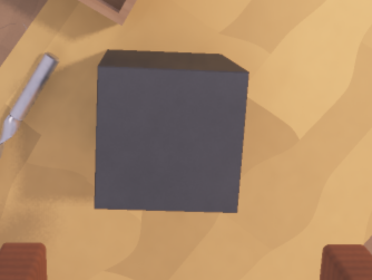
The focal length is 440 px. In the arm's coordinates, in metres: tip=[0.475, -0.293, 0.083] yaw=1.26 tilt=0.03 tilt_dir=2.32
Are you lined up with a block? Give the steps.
Block: at (169, 132)
Where the gripper would land: (165, 164)
Offset right in the picture ≈ 0.001 m
Offset up in the picture ≈ 0.013 m
Picture right, in the arm's axes = (cos(yaw), sin(yaw)) = (cos(1.26), sin(1.26)) = (0.306, 0.952)
Picture up, in the arm's axes = (-sin(yaw), cos(yaw)) = (-0.952, 0.306)
Move = offset right · picture right + offset up · picture up = 0.001 · (0.306, 0.952) + 0.013 · (-0.952, 0.306) = (-0.012, 0.005) m
New position = tip + move = (0.475, -0.293) + (-0.012, 0.005) = (0.463, -0.288) m
Distance to move = √((-0.012)² + 0.005²) = 0.013 m
Lined up (within 0.02 m)? 0.013 < 0.02, so yes
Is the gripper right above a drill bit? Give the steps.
Drill bit: at (16, 116)
Where the gripper would land: (165, 164)
Offset right in the picture ≈ -0.070 m
Offset up in the picture ≈ 0.006 m
Picture right, in the arm's axes = (cos(yaw), sin(yaw)) = (cos(1.26), sin(1.26)) = (0.306, 0.952)
Picture up, in the arm's axes = (-sin(yaw), cos(yaw)) = (-0.952, 0.306)
Move = offset right · picture right + offset up · picture up = -0.070 · (0.306, 0.952) + 0.006 · (-0.952, 0.306) = (-0.027, -0.065) m
New position = tip + move = (0.475, -0.293) + (-0.027, -0.065) = (0.448, -0.358) m
Distance to move = √((-0.027)² + (-0.065)²) = 0.070 m
Lined up (within 0.02 m)? 0.070 ≥ 0.02, so no
